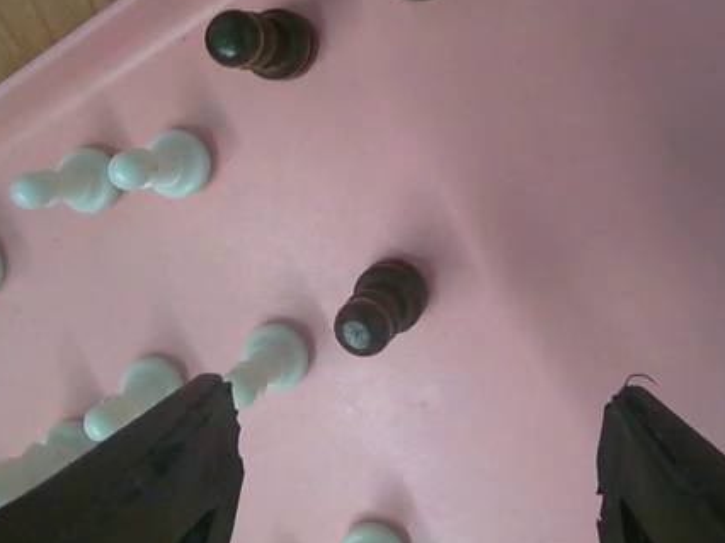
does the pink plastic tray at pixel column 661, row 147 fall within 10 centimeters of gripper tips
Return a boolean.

True

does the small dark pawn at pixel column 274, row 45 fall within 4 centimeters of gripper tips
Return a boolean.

False

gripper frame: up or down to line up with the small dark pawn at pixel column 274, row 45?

Up

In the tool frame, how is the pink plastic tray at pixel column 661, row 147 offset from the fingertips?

4.6 centimeters right; 2.0 centimeters up; 5.2 centimeters forward

